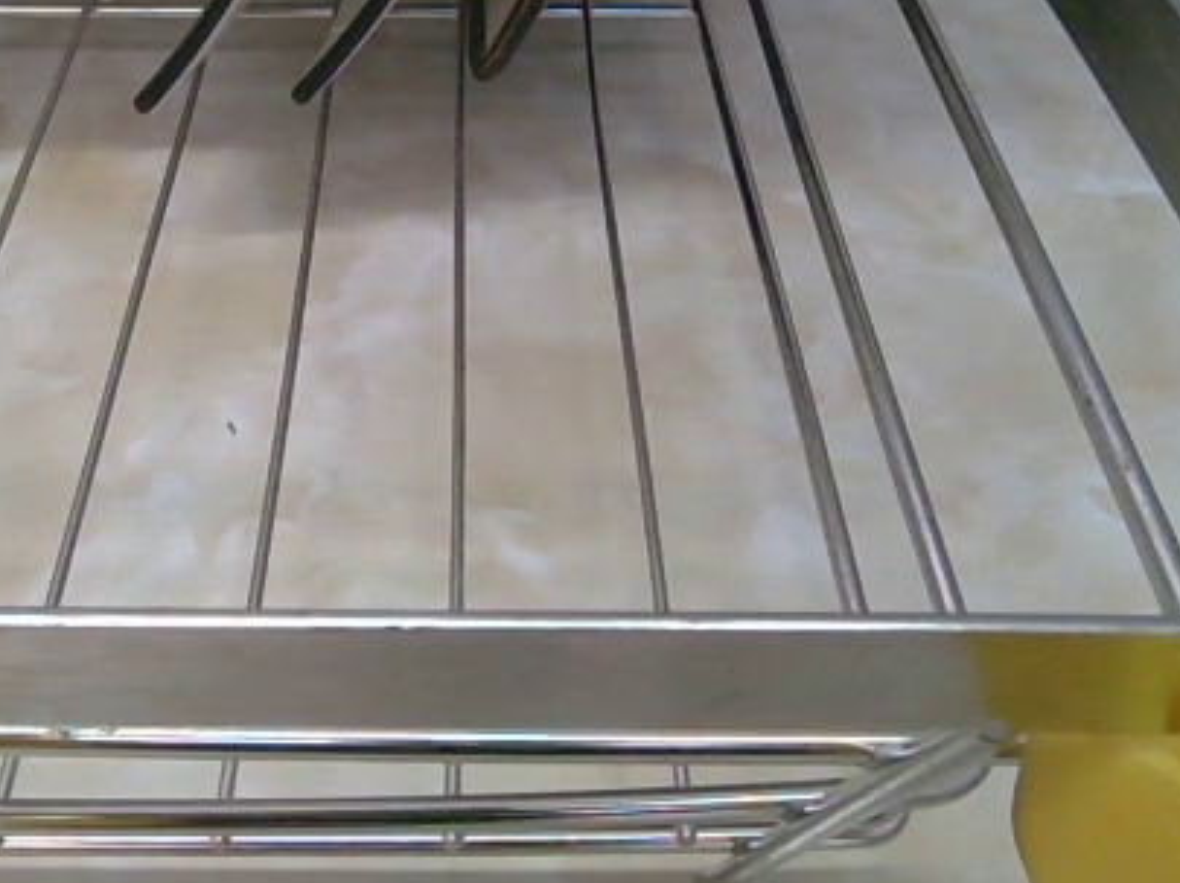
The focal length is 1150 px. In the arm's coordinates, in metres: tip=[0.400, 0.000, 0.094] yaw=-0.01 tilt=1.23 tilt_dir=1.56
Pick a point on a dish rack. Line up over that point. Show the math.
Dish rack: at (858, 715)
Where the gripper would land: (462, 768)
Gap right in the picture: about 0.027 m
Gap up in the picture: about -0.005 m, ignoring height (the point only appears above the landing spot because of the viewpoint)
Picture right, in the arm's axes = (cos(yaw), sin(yaw)) = (cos(-0.01), sin(-0.01)) = (1.000, -0.010)
Picture up, in the arm's axes = (-sin(yaw), cos(yaw)) = (0.010, 1.000)
Move = gap right * picture right + gap up * picture up = 0.027 * (1.000, -0.010) + (-0.005) * (0.010, 1.000) = (0.027, -0.005) m
Target = tip + move = (0.400, 0.000) + (0.027, -0.005) = (0.427, -0.005) m
Length of the move = sqrt(0.027^2 + (-0.005)^2) = 0.027 m
Lined up before the move (within 0.02 m)? 0.027 >= 0.02, so no
